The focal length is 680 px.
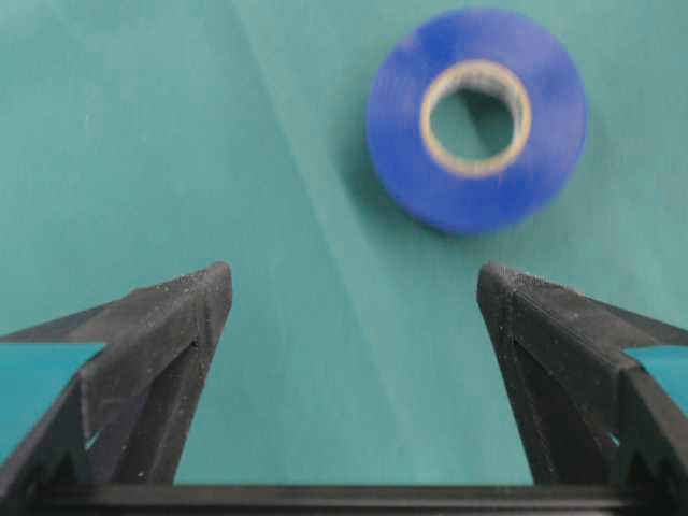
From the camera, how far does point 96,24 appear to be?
266mm

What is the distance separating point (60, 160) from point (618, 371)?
0.230 metres

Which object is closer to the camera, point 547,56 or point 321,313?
point 547,56

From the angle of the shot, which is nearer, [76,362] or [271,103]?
[76,362]

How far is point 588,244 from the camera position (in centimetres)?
24.7

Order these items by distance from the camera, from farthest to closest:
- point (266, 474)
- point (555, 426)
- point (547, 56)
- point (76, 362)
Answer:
point (266, 474) → point (547, 56) → point (555, 426) → point (76, 362)

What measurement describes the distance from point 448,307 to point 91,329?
0.525ft

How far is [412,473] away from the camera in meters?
0.249

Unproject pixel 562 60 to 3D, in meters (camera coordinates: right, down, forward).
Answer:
(0.078, -0.066, 0.233)

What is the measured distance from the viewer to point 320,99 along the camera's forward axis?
25.7cm

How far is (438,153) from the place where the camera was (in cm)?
23.6

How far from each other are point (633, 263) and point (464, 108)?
0.272 ft

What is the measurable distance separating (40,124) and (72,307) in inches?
2.87

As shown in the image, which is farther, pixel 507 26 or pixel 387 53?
pixel 387 53

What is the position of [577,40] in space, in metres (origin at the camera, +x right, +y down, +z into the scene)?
(0.090, -0.078, 0.249)

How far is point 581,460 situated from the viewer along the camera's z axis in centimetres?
12.1

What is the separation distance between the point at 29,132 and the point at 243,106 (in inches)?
3.35

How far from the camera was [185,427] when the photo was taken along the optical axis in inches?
5.39

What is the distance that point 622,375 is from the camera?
93 millimetres

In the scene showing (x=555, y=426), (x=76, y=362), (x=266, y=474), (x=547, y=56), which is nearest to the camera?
(x=76, y=362)

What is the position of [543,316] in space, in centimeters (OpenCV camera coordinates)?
(3.7, 1.1, 12.2)

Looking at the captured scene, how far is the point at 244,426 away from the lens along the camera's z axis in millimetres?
255

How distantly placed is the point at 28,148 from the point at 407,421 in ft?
0.588
